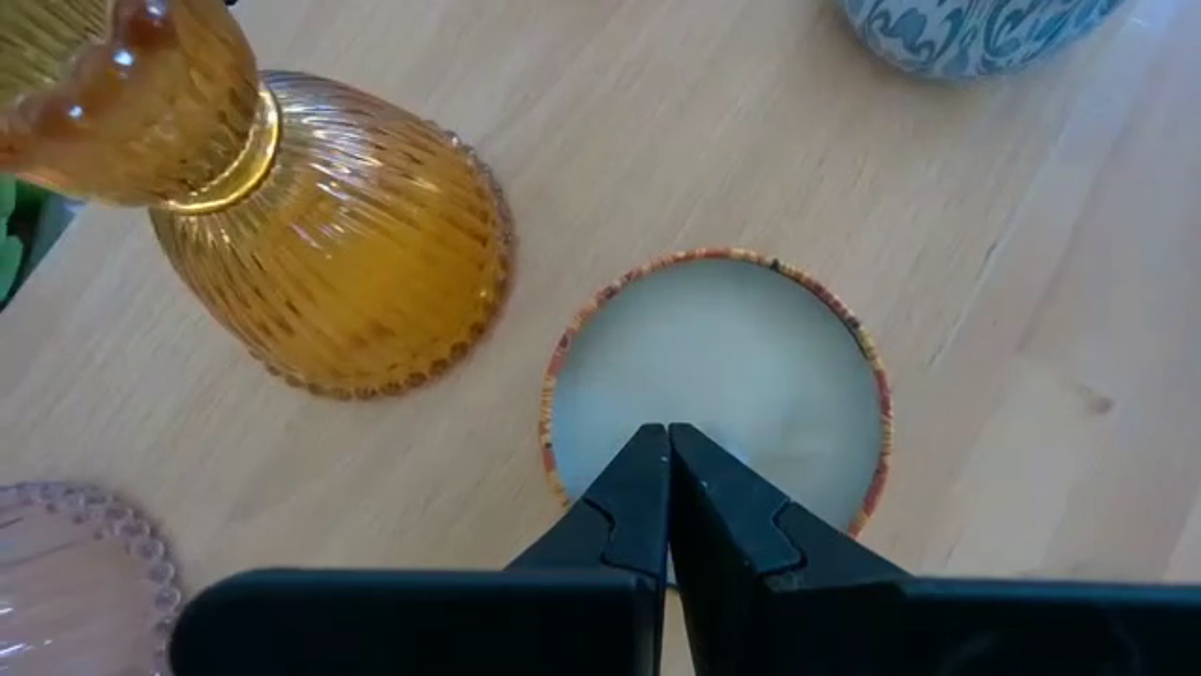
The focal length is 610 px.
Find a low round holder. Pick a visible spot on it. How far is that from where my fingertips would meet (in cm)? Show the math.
Where the fingertips would meet: at (662, 450), depth ≈ 11.0 cm
Low round holder: at (715, 344), depth ≈ 11.3 cm
Ahead = object depth − fingertip depth = 11.3 − 11.0 = 0.3 cm
Right of the fingertips ≈ 1.0 cm
Down from the fingertips ≈ -1.9 cm
Total distance = √(ahead² + right² + down²) = √(0.3² + 1.0² + (-1.9)²) = 2.2 cm
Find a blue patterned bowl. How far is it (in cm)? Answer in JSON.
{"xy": [944, 38], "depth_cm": 12.2}
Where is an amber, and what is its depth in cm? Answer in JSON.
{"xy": [327, 205], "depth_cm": 10.3}
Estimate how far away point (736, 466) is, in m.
0.09
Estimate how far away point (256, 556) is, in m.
0.14
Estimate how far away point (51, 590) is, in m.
0.13
